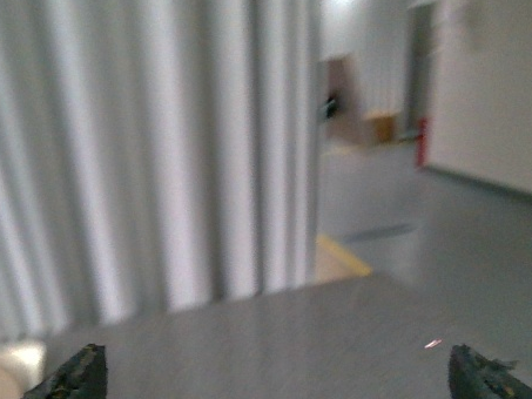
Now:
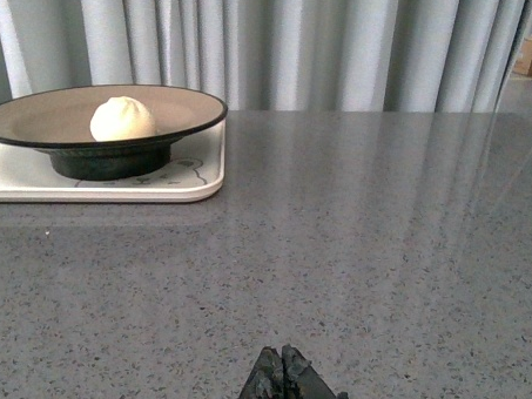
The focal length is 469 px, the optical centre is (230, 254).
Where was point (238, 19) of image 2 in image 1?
[47, 256]
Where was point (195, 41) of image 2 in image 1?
[4, 281]
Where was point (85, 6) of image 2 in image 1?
out of view
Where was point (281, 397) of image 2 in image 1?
on the gripper
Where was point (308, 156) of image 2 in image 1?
out of view
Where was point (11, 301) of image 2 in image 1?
out of view
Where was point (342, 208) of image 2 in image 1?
out of view
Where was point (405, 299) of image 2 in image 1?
out of view
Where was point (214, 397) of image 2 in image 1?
out of view
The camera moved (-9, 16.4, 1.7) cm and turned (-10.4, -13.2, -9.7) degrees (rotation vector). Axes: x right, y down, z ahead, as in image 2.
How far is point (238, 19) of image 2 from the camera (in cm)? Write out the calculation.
In image 1: (47, 256)
Lens distortion: small
With the camera's turn undone = (47, 256) rotated by (10.4, 13.2, 9.7) degrees = (170, 151)
Parallax in y = 151 - 19 = 132 px
Pixels from centre = 151 - 254 = -103 px
Depth = (focal length · move down - pixels from centre · move ahead) / parallax = (469 · 16.4 - (-103) · 1.7) / 132 = (7691.6 - (-175.1)) / 132 = 7866.7 / 132 = 59.6 cm
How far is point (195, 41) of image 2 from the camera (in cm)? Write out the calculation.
In image 1: (4, 281)
Lens distortion: small
With the camera's turn undone = (4, 281) rotated by (10.4, 13.2, 9.7) degrees = (129, 169)
Parallax in y = 169 - 41 = 128 px
Pixels from centre = 169 - 254 = -85 px
Depth = (focal length · move down - pixels from centre · move ahead) / parallax = (469 · 16.4 - (-85) · 1.7) / 128 = (7691.6 - (-144.5)) / 128 = 7836.1 / 128 = 61.2 cm
